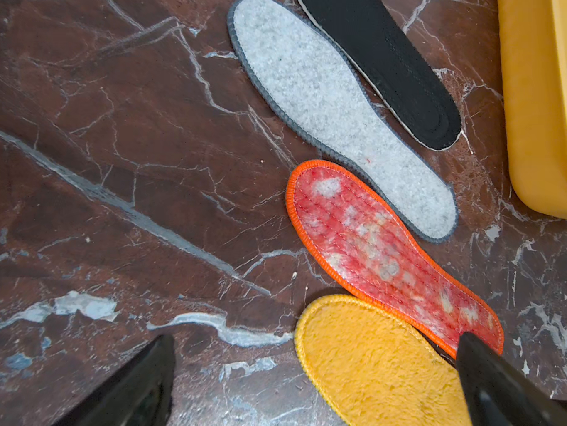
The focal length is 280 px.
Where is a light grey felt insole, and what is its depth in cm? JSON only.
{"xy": [300, 72], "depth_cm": 23.1}
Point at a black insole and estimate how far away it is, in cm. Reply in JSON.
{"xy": [342, 5], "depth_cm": 25.6}
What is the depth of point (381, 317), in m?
0.220
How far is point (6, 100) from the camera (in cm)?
16.7
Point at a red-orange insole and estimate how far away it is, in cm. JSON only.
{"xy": [356, 237], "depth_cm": 22.5}
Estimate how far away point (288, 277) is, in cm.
20.8
